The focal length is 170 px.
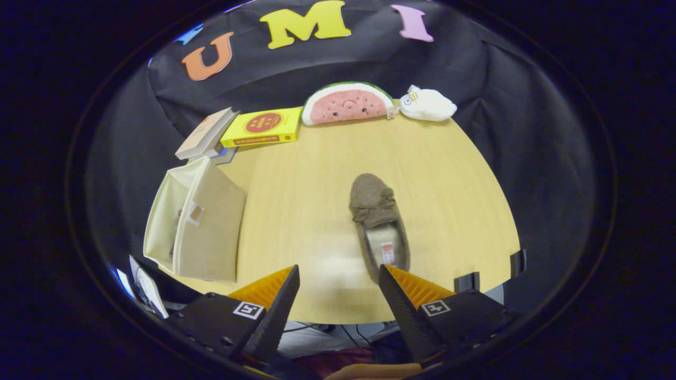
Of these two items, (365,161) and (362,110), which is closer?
(365,161)

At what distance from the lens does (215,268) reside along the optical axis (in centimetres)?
22.1

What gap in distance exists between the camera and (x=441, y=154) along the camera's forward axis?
410 millimetres

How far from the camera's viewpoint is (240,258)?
29.5 cm

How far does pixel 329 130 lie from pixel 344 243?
387 millimetres

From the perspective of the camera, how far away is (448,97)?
0.638 metres

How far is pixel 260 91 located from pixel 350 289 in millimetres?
919

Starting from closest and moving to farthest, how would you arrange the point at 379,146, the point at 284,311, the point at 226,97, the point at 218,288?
1. the point at 284,311
2. the point at 218,288
3. the point at 379,146
4. the point at 226,97

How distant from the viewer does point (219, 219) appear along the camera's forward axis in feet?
0.898

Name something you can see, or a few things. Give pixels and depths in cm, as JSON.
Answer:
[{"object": "table", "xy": [317, 174], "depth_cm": 40.4}]

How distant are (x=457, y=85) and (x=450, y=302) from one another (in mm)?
1040

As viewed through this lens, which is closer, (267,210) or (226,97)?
(267,210)

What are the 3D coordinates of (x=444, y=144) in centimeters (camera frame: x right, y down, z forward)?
(31.1, -17.2, 43.5)

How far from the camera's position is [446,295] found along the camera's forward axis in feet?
0.241

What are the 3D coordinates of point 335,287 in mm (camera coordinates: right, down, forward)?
(-14, 192, 257)

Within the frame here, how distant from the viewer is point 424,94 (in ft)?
1.370

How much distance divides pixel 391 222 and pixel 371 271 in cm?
10.6

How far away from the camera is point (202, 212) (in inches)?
8.94
